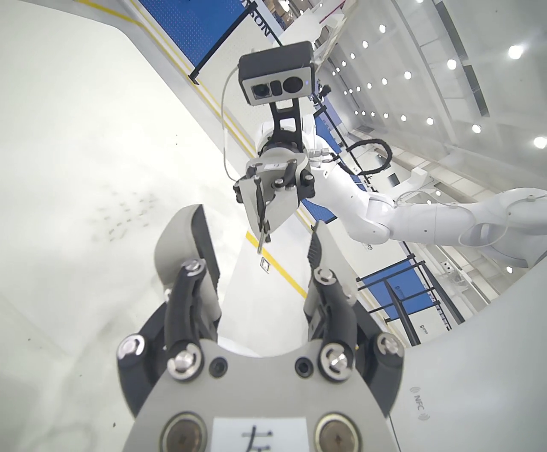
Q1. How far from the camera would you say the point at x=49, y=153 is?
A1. Approximately 218 mm

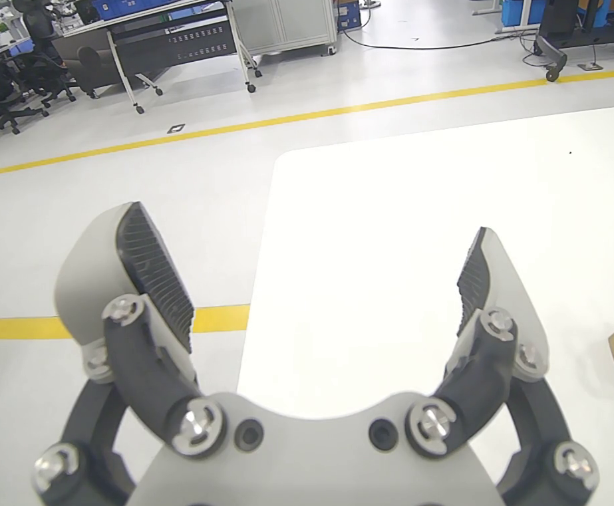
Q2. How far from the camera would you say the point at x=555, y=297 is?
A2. Approximately 277 mm

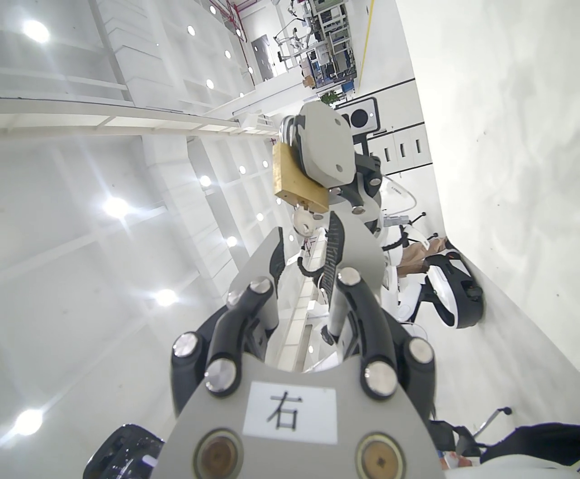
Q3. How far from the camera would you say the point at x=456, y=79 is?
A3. Approximately 306 mm

